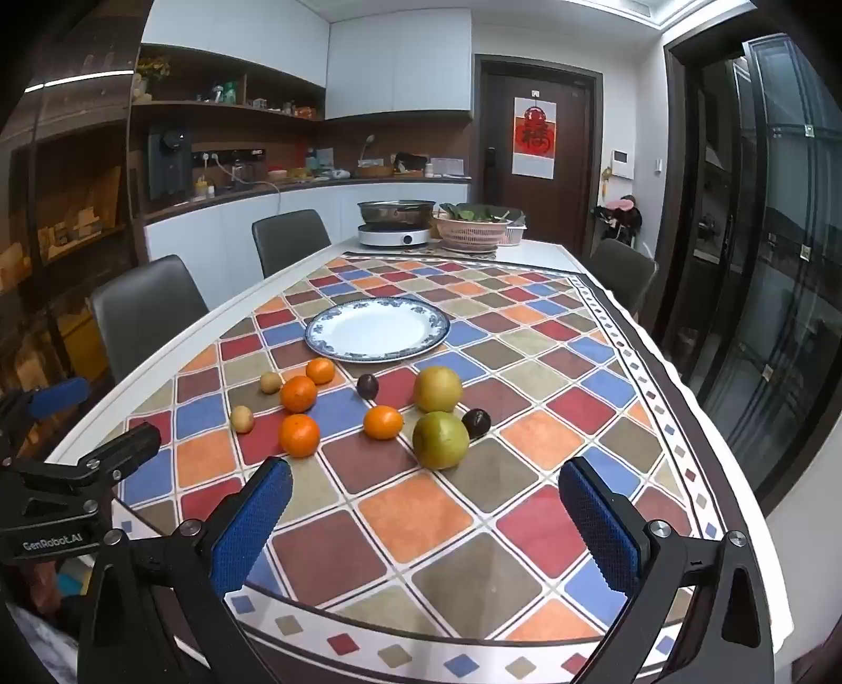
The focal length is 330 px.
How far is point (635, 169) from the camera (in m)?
1.722
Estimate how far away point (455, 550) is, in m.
0.206
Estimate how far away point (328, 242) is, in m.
1.221
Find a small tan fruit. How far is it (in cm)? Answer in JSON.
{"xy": [270, 381], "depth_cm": 34.7}
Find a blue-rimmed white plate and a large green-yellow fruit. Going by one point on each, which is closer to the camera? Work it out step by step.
Blue-rimmed white plate: at (384, 329), depth ≈ 49.7 cm
Large green-yellow fruit: at (437, 385), depth ≈ 31.3 cm
Depths: 31.3 < 49.7
Answer: large green-yellow fruit
